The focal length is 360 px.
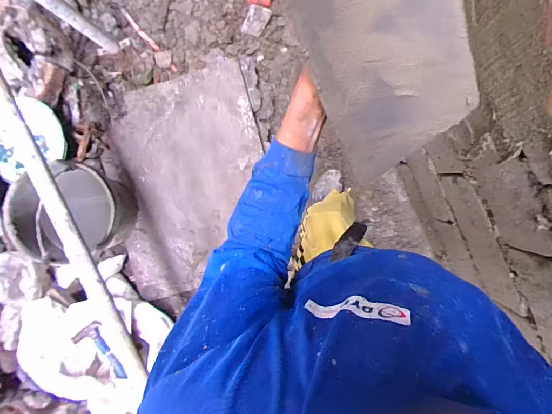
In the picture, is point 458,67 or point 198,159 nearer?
point 458,67

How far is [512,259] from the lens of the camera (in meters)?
0.88

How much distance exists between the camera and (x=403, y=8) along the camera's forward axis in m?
0.31

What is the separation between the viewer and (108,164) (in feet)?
4.69

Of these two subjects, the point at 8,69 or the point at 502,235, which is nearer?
the point at 502,235

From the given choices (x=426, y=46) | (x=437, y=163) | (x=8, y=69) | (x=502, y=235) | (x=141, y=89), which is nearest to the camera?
(x=426, y=46)

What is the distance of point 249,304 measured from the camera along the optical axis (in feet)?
1.09

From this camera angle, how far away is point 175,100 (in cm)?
137.7

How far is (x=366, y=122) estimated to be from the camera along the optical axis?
366 millimetres

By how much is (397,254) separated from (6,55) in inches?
54.33

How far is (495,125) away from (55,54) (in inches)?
55.64

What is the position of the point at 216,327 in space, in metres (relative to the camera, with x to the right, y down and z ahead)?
(-0.049, 0.098, 0.294)

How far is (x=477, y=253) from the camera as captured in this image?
42.49 inches

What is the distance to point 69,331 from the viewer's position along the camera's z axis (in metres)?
1.19

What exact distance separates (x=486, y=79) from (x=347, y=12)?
49.0cm

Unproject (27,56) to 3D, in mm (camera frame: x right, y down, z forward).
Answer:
(-862, -522, 1255)

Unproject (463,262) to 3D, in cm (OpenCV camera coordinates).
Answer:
(63.0, 18.8, 122.0)

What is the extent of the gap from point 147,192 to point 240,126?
454mm

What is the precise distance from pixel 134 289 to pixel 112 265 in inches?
5.22

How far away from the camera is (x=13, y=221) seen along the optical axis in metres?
1.16

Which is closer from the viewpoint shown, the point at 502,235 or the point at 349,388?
the point at 349,388

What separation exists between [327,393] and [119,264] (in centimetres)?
140.0

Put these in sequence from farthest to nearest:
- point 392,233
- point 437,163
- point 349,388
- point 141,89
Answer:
point 392,233 > point 141,89 > point 437,163 > point 349,388
